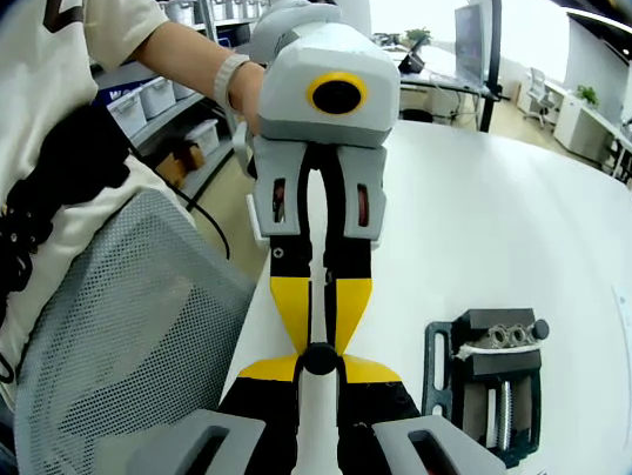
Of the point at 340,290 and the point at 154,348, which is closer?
the point at 340,290

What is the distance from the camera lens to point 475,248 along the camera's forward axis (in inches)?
10.95

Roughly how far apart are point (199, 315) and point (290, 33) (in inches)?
10.16

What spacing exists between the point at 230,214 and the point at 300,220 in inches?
58.98

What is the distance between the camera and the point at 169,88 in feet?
3.846

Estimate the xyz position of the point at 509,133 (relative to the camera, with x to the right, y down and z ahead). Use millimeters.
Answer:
(2446, -1312, 2240)

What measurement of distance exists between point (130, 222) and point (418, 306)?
0.957 feet

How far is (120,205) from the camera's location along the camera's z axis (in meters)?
0.169

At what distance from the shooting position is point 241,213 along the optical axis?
151.7 cm

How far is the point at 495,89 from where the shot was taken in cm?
53.7

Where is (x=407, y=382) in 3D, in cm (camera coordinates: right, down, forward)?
(8.3, 13.2, 18.8)

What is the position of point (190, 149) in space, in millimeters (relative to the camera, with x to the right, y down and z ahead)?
(-900, -633, 1557)

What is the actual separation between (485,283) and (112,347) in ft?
1.313

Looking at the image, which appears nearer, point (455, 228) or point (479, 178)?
point (455, 228)

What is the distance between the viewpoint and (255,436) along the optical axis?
4.6 centimetres

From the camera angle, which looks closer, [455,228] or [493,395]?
[493,395]

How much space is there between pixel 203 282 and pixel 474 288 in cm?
30.0

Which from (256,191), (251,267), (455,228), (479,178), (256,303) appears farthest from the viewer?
(251,267)

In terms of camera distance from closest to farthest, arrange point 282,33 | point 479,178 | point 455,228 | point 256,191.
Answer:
point 282,33
point 256,191
point 455,228
point 479,178

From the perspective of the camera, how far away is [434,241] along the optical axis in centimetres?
29.3

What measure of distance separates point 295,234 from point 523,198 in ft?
1.455

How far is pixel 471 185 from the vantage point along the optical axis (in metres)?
0.364

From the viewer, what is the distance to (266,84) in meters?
0.107
